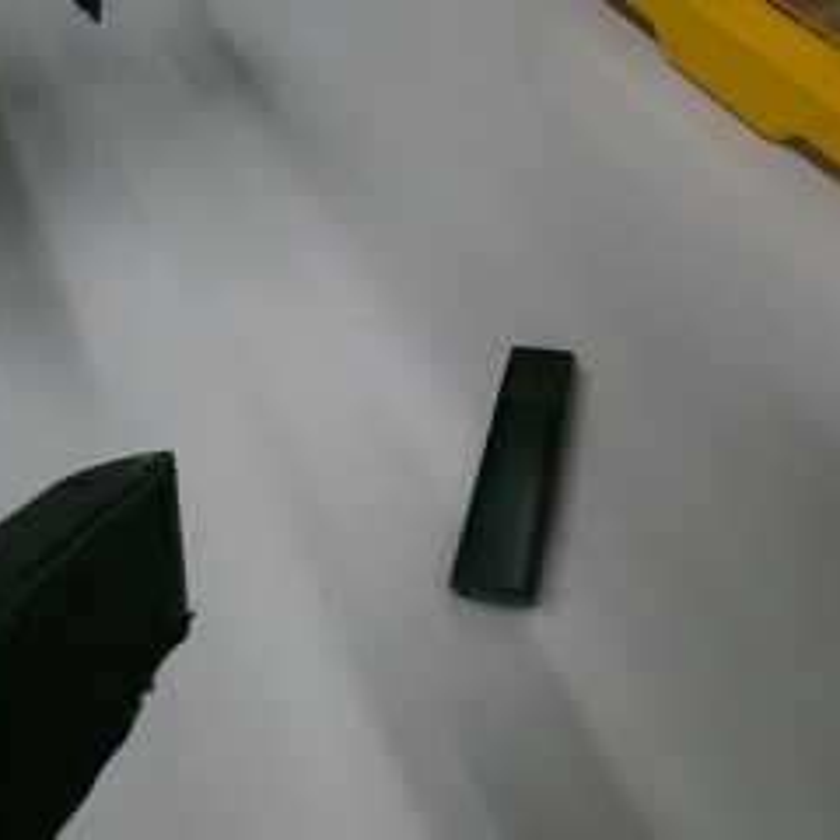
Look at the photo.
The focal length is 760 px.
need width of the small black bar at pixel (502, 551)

1.7 cm

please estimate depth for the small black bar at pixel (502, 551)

15.9 cm

